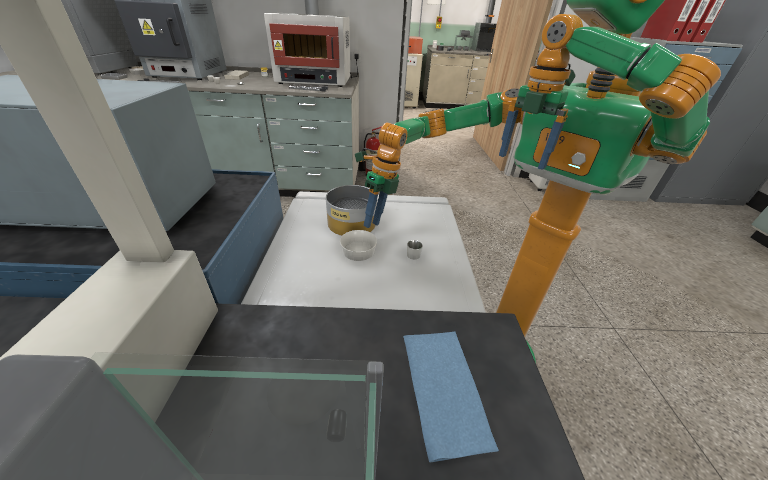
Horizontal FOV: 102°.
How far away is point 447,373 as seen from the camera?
51.9 centimetres

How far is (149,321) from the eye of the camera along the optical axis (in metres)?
0.420

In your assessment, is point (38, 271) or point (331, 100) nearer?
point (38, 271)

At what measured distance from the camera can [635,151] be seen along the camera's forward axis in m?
0.677

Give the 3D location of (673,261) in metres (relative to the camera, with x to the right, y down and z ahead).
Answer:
(2.122, 0.158, 2.279)

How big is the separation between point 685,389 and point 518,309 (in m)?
1.007

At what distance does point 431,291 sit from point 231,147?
2326 millimetres

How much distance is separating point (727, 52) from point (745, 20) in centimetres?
33.8

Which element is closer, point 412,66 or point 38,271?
point 38,271

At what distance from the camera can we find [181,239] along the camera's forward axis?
2.246ft

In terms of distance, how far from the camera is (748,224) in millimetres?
2762

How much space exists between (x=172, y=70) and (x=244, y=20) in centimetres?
73.4

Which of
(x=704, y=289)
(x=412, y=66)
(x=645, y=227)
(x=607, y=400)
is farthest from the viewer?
(x=412, y=66)

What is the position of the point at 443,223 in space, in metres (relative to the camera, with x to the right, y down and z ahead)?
(0.189, -0.052, 0.987)

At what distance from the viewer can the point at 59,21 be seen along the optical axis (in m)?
0.318

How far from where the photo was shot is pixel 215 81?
89.37 inches

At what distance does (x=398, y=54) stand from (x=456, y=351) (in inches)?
110.37

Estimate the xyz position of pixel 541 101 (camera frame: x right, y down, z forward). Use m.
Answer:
(0.294, -0.259, 0.580)

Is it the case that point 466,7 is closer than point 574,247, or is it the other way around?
point 574,247

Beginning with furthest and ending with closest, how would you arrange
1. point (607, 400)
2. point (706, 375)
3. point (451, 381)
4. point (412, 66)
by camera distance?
point (412, 66)
point (706, 375)
point (607, 400)
point (451, 381)

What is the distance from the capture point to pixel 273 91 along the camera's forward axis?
219.6cm

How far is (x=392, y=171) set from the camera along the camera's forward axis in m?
0.745

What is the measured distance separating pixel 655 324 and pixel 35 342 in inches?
96.92
